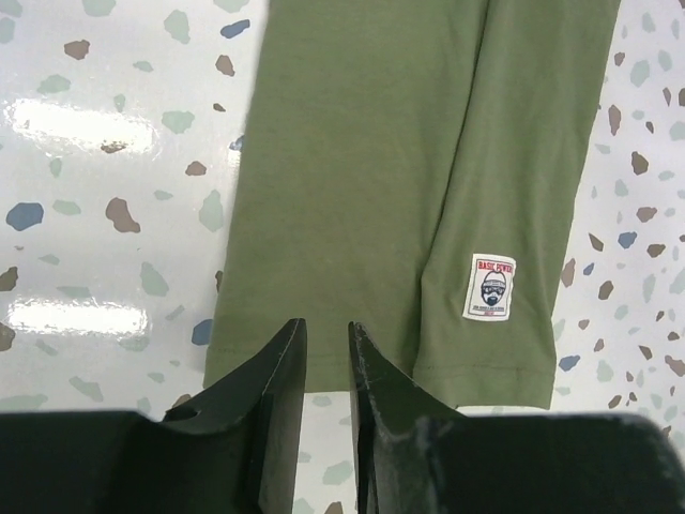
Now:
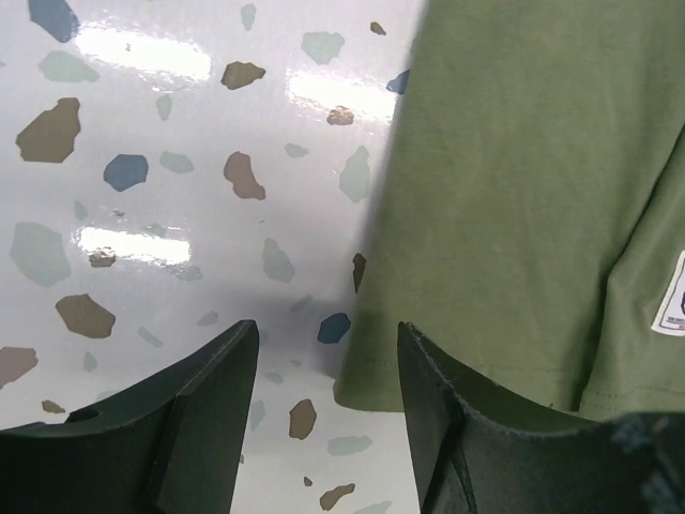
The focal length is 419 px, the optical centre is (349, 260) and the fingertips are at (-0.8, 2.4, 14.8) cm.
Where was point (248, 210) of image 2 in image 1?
[127, 241]
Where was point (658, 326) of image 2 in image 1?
[467, 313]
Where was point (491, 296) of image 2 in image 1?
[329, 298]
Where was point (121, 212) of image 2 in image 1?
[20, 247]
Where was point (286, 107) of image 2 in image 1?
[153, 164]
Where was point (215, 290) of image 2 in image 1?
[102, 306]
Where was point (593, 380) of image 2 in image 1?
[419, 359]
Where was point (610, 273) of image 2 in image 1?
[422, 274]
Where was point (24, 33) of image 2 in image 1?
out of view
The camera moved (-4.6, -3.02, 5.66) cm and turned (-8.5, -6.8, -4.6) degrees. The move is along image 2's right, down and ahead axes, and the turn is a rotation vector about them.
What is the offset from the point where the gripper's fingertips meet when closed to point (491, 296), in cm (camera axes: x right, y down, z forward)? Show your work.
Match in image 1: (329, 298)
Lens distortion: small
Without the rotation = (329, 298) rotated by (8.5, 6.8, 4.6) degrees = (378, 236)
Disparity in x = 378 - 491 = -113 px
Pixels from centre = 378 - 349 = 29 px
Depth = (focal length * move right - pixels from centre * move ahead) / disparity = (419 * (-4.6) - 29 * 5.66) / (-113) = (-1927.4 - 164.14) / (-113) = -2091.54 / (-113) = 18.5 cm
Right of the camera = (x - centre x) * depth / focal length = (491 - 349) * 18.5 / 419 = 6.3 cm
Down from the camera = (y - centre y) * depth / focal length = (296 - 260) * 18.5 / 419 = 1.6 cm
From the fingertips = (right, down, depth) - fingertips = (6.3, 1.6, 18.5) - (-0.8, 2.4, 14.8) = (7.1, -0.8, 3.7) cm
Between the fingers? no
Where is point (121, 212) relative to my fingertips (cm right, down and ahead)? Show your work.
Match in image 1: (20, 247)
Lens distortion: small
Without the rotation = (20, 247) rotated by (8.5, 6.8, 4.6) degrees = (93, 165)
Disparity in y = 165 - 212 = -47 px
Pixels from centre = 165 - 260 = -95 px
Depth = (focal length * move down - pixels from centre * move ahead) / disparity = (419 * (-3.02) - (-95) * 5.66) / (-47) = (-1265.38 - (-537.7)) / (-47) = -727.68 / (-47) = 15.5 cm
Right of the camera = (x - centre x) * depth / focal length = (121 - 349) * 15.5 / 419 = -8.4 cm
Down from the camera = (y - centre y) * depth / focal length = (212 - 260) * 15.5 / 419 = -1.8 cm
From the fingertips = (right, down, depth) - fingertips = (-8.4, -1.8, 15.5) - (-0.8, 2.4, 14.8) = (-7.6, -4.2, 0.7) cm
Between the fingers? no
